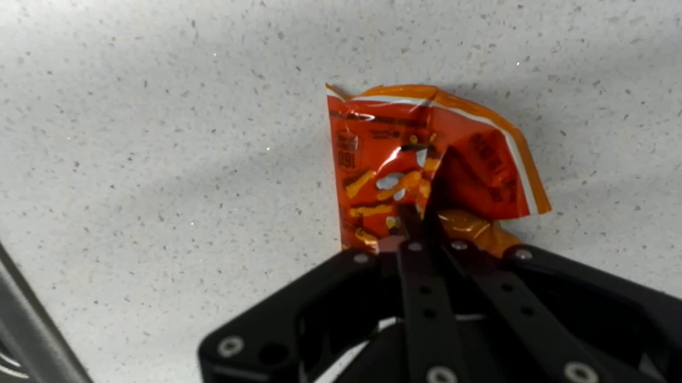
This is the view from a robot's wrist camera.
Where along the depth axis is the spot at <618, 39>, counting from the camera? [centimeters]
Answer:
17.5 centimeters
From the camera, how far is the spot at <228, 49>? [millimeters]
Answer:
186 millimeters
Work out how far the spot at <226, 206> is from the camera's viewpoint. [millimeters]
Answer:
219 millimeters
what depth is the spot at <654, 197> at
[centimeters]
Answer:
20.3 centimeters
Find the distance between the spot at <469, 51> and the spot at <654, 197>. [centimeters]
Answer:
12.6 centimeters
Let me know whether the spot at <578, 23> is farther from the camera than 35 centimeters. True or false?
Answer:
False
